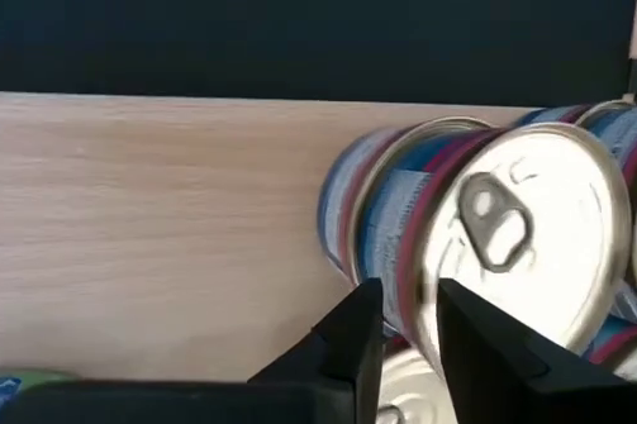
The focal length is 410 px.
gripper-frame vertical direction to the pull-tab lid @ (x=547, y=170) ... Up.
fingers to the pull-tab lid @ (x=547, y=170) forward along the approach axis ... 2 cm.
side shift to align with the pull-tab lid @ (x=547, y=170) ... 4 cm right.
